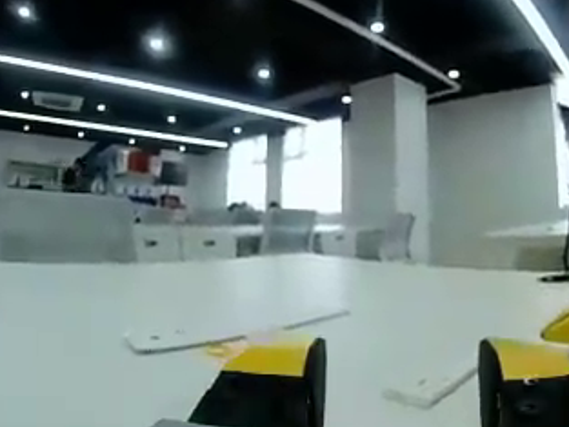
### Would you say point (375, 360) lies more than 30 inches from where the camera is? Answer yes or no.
no

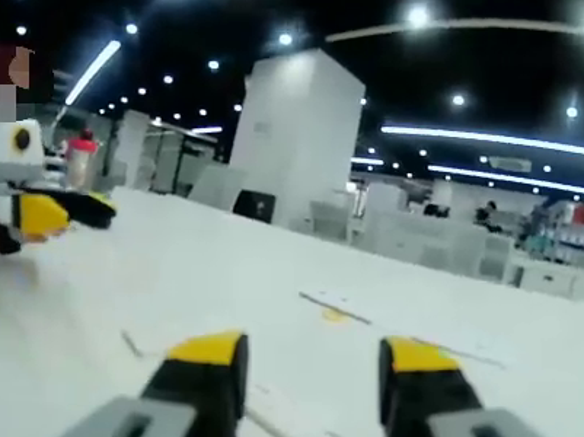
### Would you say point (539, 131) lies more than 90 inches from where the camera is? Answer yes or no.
yes

